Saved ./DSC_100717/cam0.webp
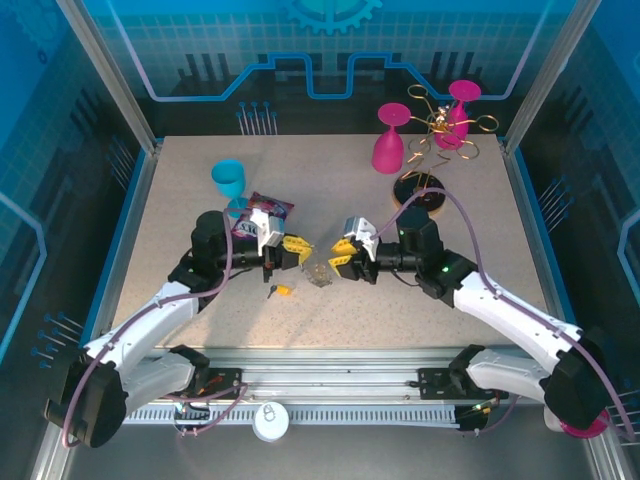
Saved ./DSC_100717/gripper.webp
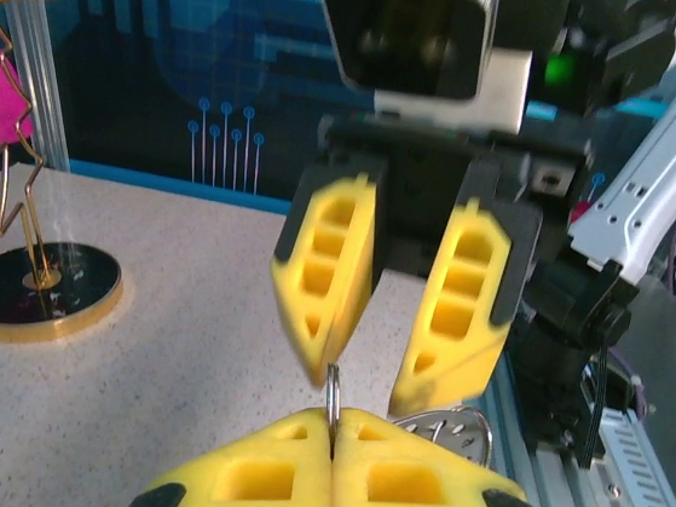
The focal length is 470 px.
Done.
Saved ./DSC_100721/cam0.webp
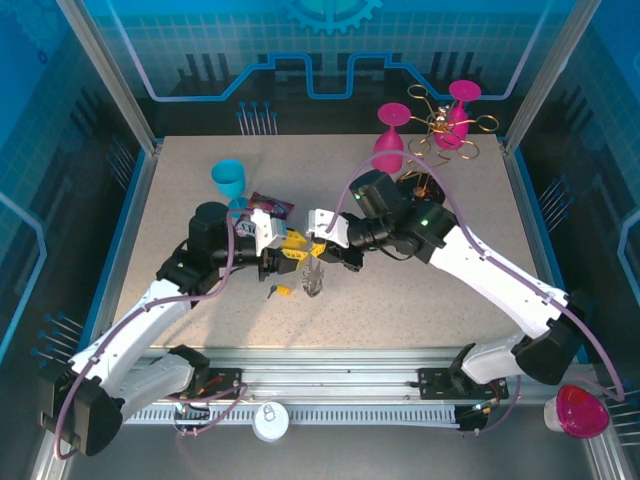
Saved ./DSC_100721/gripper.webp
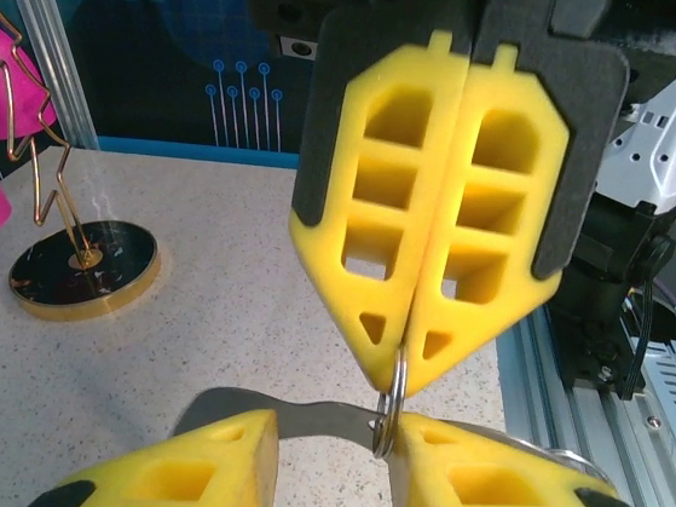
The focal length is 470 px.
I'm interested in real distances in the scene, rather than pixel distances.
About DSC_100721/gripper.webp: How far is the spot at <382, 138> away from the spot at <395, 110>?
0.8 cm
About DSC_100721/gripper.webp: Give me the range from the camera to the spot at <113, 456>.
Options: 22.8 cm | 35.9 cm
35.9 cm
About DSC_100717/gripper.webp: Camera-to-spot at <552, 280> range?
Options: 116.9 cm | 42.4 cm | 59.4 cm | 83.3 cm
42.4 cm
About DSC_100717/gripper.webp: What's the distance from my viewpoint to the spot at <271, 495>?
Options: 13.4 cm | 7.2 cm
7.2 cm
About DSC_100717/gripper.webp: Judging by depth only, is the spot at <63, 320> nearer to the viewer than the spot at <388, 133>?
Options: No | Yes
No
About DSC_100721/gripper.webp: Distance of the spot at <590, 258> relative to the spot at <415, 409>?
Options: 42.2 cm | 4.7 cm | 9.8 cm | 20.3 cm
20.3 cm
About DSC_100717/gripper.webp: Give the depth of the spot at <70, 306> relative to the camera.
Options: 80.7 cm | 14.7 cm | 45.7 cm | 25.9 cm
45.7 cm
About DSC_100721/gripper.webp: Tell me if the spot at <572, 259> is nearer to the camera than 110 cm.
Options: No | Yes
Yes
